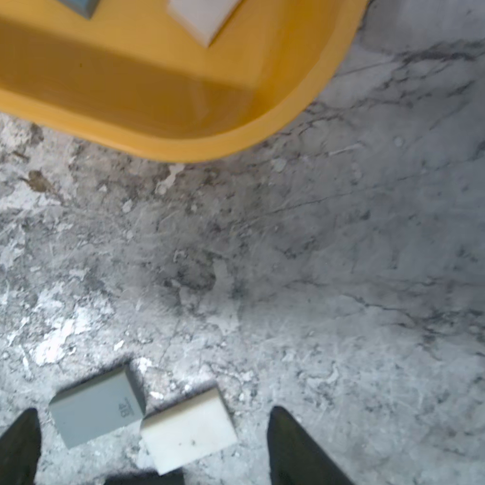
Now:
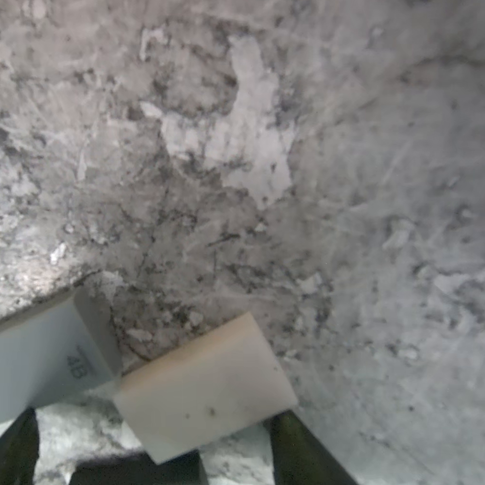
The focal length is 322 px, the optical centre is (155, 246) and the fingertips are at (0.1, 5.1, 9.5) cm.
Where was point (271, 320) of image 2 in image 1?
[227, 393]
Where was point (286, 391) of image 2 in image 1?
[233, 435]
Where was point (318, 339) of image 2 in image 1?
[251, 406]
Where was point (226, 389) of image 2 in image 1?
[202, 429]
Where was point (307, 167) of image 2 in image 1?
[246, 318]
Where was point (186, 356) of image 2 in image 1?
[181, 409]
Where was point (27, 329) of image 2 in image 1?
[100, 386]
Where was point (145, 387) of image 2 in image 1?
[158, 425]
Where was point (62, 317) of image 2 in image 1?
[119, 381]
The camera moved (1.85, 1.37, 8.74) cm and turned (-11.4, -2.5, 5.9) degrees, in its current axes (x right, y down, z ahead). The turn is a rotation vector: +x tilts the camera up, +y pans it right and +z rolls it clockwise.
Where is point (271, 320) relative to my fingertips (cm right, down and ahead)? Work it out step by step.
In image 1: (227, 393)
Lens distortion: small
Corrected for the turn = (227, 393) rotated by (11.4, 2.5, -5.9) degrees = (248, 314)
Disparity in x = 248 - 271 = -23 px
Pixels from centre = 248 - 155 = 93 px
Depth = (focal length * move right - pixels from centre * move ahead) / disparity = (322 * 1.85 - 93 * 8.74) / (-23) = (595.7 - 812.82) / (-23) = -217.12 / (-23) = 9.4 cm
Right of the camera ~ 3.4 cm
Down from the camera ~ 2.0 cm
From the fingertips = (right, down, depth) - fingertips = (3.4, 2.0, 9.4) - (0.1, 5.1, 9.5) = (3.3, -3.1, -0.1) cm
Would closing now pinch that exact spot? no
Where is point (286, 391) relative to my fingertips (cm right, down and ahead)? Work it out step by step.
In image 1: (233, 435)
Lens distortion: small, but non-square pixels can throw off triangulation
Estimated depth ~ 8.3 cm
Right of the camera ~ 3.4 cm
Down from the camera ~ 3.5 cm
From the fingertips = (right, down, depth) - fingertips = (3.4, 3.5, 8.3) - (0.1, 5.1, 9.5) = (3.3, -1.6, -1.2) cm
Would closing now pinch that exact spot? no
